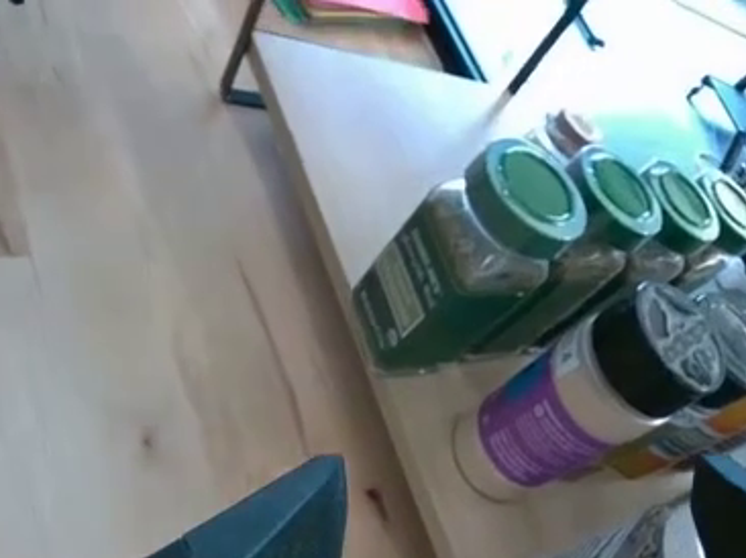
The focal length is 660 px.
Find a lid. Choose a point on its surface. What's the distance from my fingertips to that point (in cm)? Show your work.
Where the fingertips would meet: pixel (524, 482), depth ≈ 10.9 cm
Lid: pixel (522, 194), depth ≈ 22.4 cm
Ahead = object depth - fingertip depth = 22.4 - 10.9 = 11.5 cm
Right of the fingertips ≈ 1.1 cm
Down from the fingertips ≈ -7.8 cm
Straight-line distance = √(ahead² + right² + down²) = √(11.5² + 1.1² + (-7.8)²) = 13.9 cm
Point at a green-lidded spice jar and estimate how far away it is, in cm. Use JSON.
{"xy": [622, 206], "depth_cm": 25.9}
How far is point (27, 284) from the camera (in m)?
0.268
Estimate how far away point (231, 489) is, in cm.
27.6
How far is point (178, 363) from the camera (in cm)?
28.9
